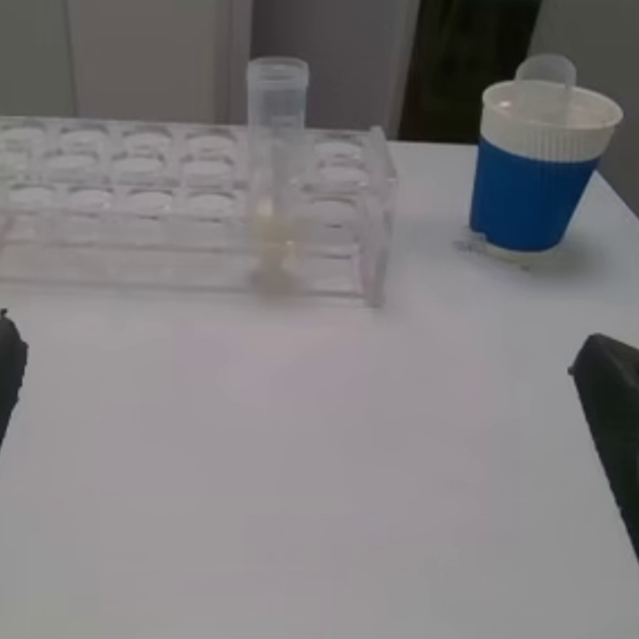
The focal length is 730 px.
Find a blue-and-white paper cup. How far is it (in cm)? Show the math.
Location: (548, 119)
Edge pixels: (481, 129), (587, 182)
Size in pixels = √((587 - 481)² + (182 - 129)²) = 119 px
True size ≈ 6.9 cm
Depth = focal length · true size / size in pixels = 730 · 6.9 / 119 = 42.3 cm
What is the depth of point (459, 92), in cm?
275.7
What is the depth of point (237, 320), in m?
0.399
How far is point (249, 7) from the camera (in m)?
1.031
